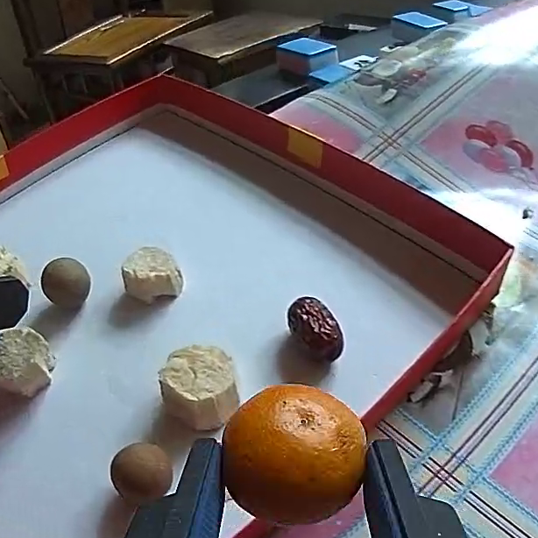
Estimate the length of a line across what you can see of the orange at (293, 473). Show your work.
Physical size: about 3.2 cm
Edges: (293, 385), (293, 524)
Apparent size = 524 - 385 = 139 px
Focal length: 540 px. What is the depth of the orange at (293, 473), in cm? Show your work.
Depth = focal length * physical size / apparent size = 540 * 3.2 / 139 = 12.4 cm
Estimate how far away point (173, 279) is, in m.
0.231
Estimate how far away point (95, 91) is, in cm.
132.5
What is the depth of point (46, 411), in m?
0.204
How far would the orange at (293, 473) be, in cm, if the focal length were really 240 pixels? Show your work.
Depth = focal length * physical size / apparent size = 240 * 3.2 / 139 = 5.5 cm
